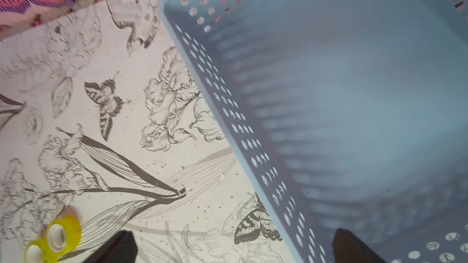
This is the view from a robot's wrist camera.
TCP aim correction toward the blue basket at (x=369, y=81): 13 centimeters right; 3 centimeters up.
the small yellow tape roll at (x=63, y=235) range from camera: 30 centimeters.
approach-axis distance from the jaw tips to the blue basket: 14 centimeters.
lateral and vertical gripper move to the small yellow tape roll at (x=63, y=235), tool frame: 25 centimeters left; 18 centimeters down.
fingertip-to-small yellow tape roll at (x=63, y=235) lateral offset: 25 centimeters left.
